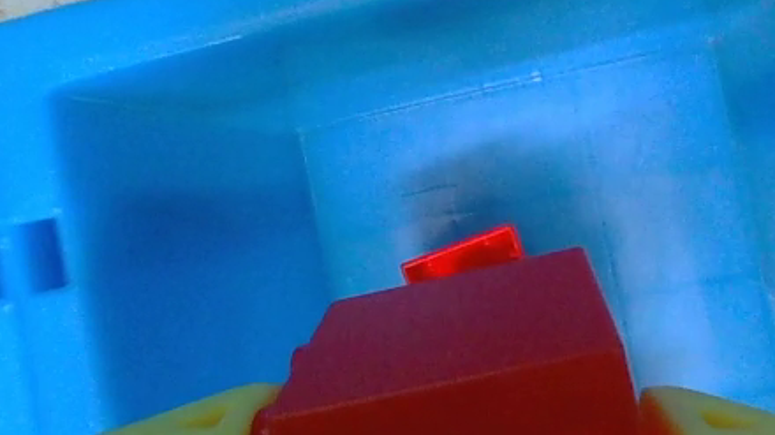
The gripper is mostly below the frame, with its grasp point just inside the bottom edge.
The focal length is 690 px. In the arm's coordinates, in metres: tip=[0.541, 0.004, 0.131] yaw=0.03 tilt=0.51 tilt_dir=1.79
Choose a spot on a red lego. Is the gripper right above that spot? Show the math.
Red lego: at (448, 434)
Going straight down, the gripper lands at: (463, 419)
Offset right in the picture ≈ -0.001 m
Offset up in the picture ≈ 0.004 m
Picture right, in the arm's axes = (cos(yaw), sin(yaw)) = (cos(0.03), sin(0.03)) = (1.000, 0.030)
Picture up, in the arm's axes = (-sin(yaw), cos(yaw)) = (-0.030, 1.000)
Move = offset right × picture right + offset up × picture up = -0.001 × (1.000, 0.030) + 0.004 × (-0.030, 1.000) = (-0.001, 0.004) m
New position = tip + move = (0.541, 0.004) + (-0.001, 0.004) = (0.540, 0.008) m
Length of the move = √((-0.001)² + 0.004²) = 0.004 m
Lined up (within 0.02 m)? 0.004 < 0.02, so yes
